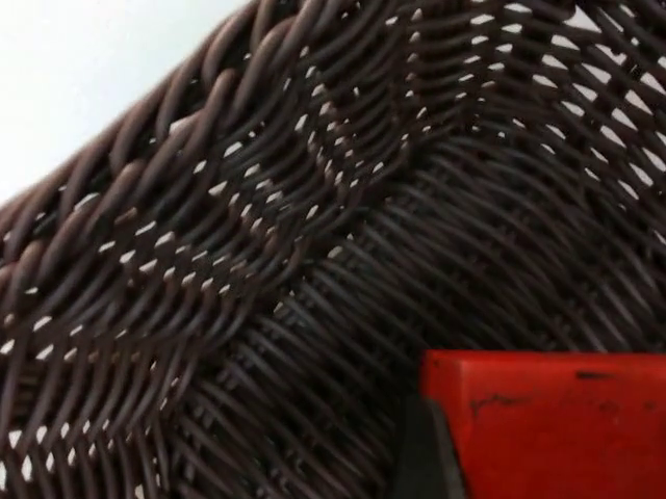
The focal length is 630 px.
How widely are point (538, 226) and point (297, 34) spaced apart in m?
0.080

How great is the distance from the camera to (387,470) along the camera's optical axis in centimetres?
15.4

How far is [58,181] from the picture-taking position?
0.113 m

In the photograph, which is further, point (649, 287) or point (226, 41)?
point (649, 287)

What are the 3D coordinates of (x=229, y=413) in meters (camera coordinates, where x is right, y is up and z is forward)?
(-0.025, -0.036, 0.156)

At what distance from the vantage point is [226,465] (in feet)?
0.508

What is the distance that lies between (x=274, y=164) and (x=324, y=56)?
0.97 inches

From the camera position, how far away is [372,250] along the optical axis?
16.0 cm

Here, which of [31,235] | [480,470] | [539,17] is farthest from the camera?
[539,17]

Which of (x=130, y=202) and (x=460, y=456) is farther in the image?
(x=130, y=202)

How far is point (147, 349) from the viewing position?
144mm

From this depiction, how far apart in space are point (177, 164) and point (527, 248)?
9.0 centimetres

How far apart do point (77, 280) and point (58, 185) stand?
17 mm

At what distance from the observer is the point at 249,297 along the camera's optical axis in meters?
0.156

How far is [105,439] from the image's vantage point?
0.144 m

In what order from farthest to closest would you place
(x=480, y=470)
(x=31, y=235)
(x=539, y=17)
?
1. (x=539, y=17)
2. (x=31, y=235)
3. (x=480, y=470)

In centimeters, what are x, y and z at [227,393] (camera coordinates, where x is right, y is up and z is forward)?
(-2.5, -3.1, 15.6)

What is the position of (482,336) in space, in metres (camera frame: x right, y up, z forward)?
(0.037, -0.017, 0.157)

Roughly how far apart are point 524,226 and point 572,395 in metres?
0.073

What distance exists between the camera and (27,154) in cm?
17.4

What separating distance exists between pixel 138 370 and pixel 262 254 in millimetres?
39

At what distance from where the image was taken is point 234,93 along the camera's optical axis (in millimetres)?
113

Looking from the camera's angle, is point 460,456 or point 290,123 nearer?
point 460,456
